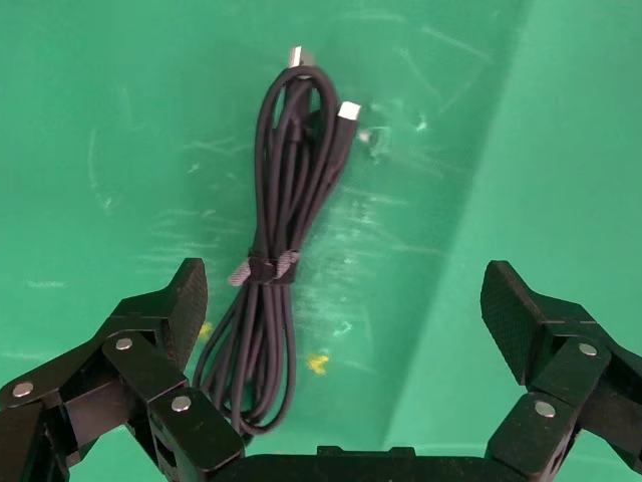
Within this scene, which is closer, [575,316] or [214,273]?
[575,316]

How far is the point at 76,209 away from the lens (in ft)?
0.638

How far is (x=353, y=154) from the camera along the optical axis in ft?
0.625

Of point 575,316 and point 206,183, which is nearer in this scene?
point 575,316

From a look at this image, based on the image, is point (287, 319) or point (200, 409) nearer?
point (200, 409)

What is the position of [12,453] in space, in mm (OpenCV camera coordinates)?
(-53, 37, 75)

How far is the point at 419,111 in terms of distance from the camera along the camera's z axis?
185mm

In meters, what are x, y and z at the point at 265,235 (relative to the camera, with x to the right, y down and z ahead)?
(-0.024, -0.002, 0.181)

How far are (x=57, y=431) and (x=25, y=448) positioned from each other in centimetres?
1.7

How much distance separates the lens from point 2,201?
193mm

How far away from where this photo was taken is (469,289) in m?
0.209

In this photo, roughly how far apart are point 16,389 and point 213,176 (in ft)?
0.386

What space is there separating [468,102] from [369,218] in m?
0.065

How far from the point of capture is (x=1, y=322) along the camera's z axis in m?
0.210

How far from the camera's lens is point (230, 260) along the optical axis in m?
0.201

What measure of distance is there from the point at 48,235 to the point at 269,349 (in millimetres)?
115

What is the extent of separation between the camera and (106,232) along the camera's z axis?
0.198 m

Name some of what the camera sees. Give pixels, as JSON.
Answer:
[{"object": "data cable", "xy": [280, 235]}]
